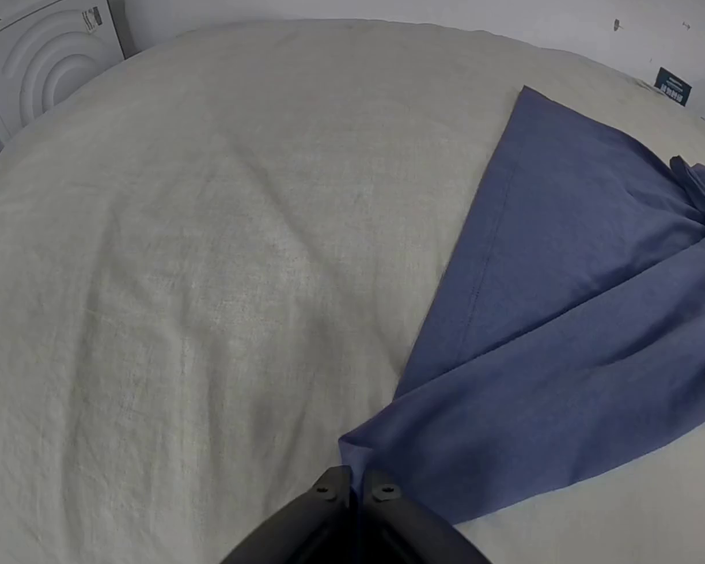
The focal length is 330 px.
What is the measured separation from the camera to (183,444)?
0.115 meters

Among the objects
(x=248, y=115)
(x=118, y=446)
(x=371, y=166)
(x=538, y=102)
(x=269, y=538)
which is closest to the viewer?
(x=269, y=538)

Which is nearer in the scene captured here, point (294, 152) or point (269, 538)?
point (269, 538)

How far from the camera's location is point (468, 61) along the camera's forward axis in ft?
1.391

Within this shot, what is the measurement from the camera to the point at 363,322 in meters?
0.150

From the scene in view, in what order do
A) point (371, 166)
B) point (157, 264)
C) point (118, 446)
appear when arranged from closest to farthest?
point (118, 446), point (157, 264), point (371, 166)

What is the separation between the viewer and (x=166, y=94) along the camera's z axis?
0.348 meters

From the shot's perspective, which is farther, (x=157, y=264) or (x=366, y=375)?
(x=157, y=264)

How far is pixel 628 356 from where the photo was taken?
13.5cm

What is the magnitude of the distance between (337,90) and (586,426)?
1.151ft

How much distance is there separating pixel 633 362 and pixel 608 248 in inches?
3.43

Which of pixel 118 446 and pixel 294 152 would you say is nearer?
pixel 118 446

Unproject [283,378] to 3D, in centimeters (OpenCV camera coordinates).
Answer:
(-3.0, 4.1, 13.4)

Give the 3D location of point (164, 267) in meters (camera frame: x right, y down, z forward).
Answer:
(-0.109, -0.011, 0.172)

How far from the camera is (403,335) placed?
147 millimetres

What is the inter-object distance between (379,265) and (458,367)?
0.067 m

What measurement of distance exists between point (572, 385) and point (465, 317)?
0.213 feet

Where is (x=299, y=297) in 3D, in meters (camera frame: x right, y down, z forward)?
(-0.026, 0.007, 0.158)

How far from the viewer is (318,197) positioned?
8.00 inches

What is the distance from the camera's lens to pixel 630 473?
0.344ft

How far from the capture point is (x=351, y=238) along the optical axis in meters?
0.182

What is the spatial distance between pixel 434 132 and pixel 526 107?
0.153 metres

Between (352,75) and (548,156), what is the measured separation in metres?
0.232
